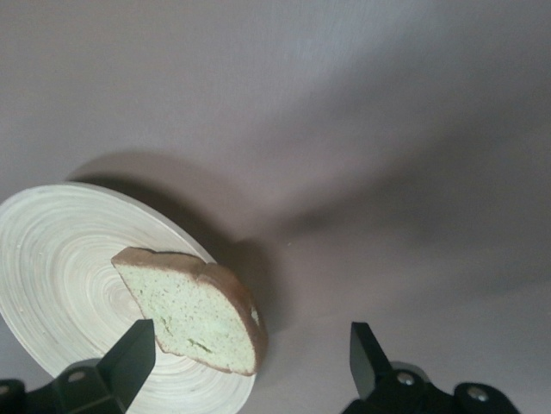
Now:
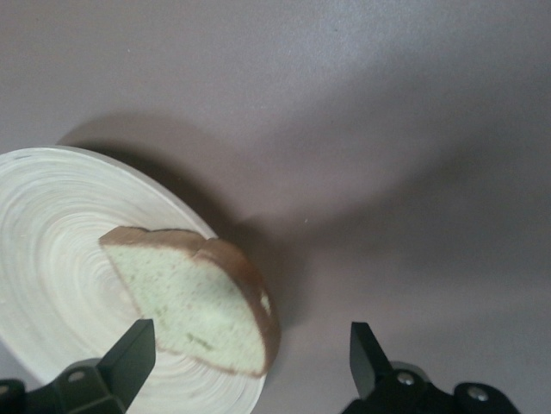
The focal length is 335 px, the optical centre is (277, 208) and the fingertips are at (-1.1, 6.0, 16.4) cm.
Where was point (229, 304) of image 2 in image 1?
[225, 317]
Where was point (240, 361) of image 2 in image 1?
[235, 362]
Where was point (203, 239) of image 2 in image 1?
[203, 263]
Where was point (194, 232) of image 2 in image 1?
[195, 256]
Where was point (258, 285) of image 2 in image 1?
[249, 302]
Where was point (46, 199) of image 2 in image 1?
[63, 224]
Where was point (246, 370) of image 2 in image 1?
[240, 369]
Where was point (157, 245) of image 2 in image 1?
[164, 268]
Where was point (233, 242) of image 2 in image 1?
[229, 266]
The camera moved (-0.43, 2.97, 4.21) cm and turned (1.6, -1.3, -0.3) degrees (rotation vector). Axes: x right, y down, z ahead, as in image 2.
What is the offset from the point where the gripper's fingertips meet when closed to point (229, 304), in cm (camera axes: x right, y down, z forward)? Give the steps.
Match in image 1: (225, 317)
Lens distortion: small
Corrected for the turn = (225, 317) rotated by (-1.6, 1.3, 0.3) degrees = (232, 327)
Disparity in y = 327 - 304 = 23 px
Pixels from centre = 327 - 208 = 119 px
Depth = (focal length × move down - pixels from centre × move ahead) / disparity = (335 × 2.97 - 119 × 4.21) / 23 = (994.95 - 500.99) / 23 = 493.96 / 23 = 21.5 cm
Right of the camera = (x - centre x) × depth / focal length = (229 - 277) × 21.5 / 335 = -3.1 cm
Down from the camera = (y - centre y) × depth / focal length = (304 - 208) × 21.5 / 335 = 6.2 cm
Offset = (right, down, depth) - fingertips = (-3.1, 6.2, 21.5) - (-1.1, 6.0, 16.4) = (-2.0, 0.2, 5.1) cm
If I closed now, would that point be between the fingertips? no
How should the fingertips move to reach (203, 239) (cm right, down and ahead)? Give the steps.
Match in image 1: (203, 263)
Lens distortion: small
Corrected for the turn = (203, 263) rotated by (-1.6, 1.3, 0.3) degrees = (210, 272)
Disparity in y = 272 - 239 = 33 px
Pixels from centre = 272 - 208 = 64 px
Depth = (focal length × move down - pixels from centre × move ahead) / disparity = (335 × 2.97 - 64 × 4.21) / 33 = (994.95 - 269.44) / 33 = 725.51 / 33 = 22.0 cm
Right of the camera = (x - centre x) × depth / focal length = (203 - 277) × 22.0 / 335 = -4.9 cm
Down from the camera = (y - centre y) × depth / focal length = (239 - 208) × 22.0 / 335 = 2.0 cm
Offset = (right, down, depth) - fingertips = (-4.9, 2.0, 22.0) - (-1.1, 6.0, 16.4) = (-3.8, -4.0, 5.6) cm
If I closed now, would that point be between the fingertips? no
